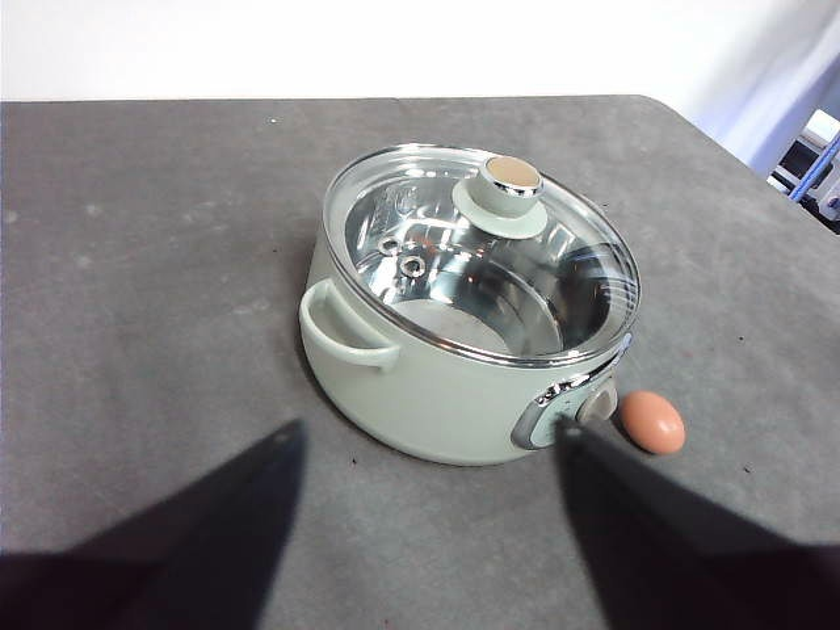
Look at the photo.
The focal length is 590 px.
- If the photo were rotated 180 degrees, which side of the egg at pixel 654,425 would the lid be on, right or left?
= right
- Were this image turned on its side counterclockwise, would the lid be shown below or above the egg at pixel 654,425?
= below
